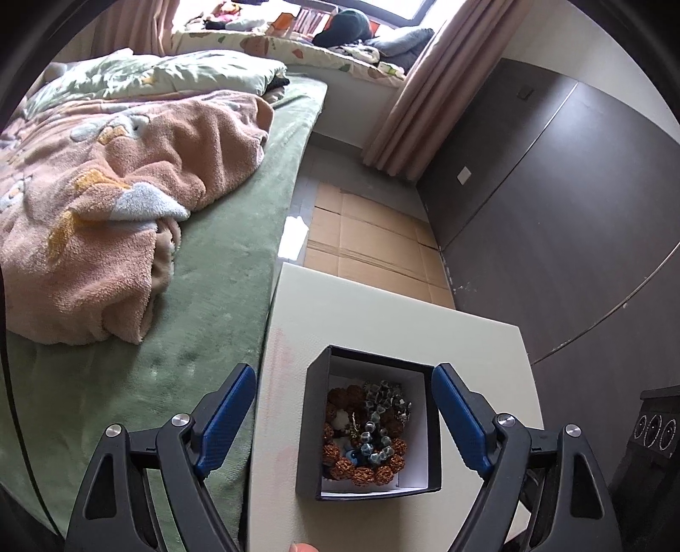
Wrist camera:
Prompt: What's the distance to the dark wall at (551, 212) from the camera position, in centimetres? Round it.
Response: That's 65 centimetres.

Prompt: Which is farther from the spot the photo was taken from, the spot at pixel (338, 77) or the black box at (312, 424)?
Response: The more distant is the spot at pixel (338, 77).

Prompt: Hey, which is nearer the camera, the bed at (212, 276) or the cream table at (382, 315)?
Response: The bed is nearer.

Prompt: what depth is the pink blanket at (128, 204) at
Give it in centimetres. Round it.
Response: It's roughly 16 centimetres from the lens.

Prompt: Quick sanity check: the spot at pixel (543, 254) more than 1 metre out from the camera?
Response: no

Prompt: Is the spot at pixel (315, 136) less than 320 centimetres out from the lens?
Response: yes

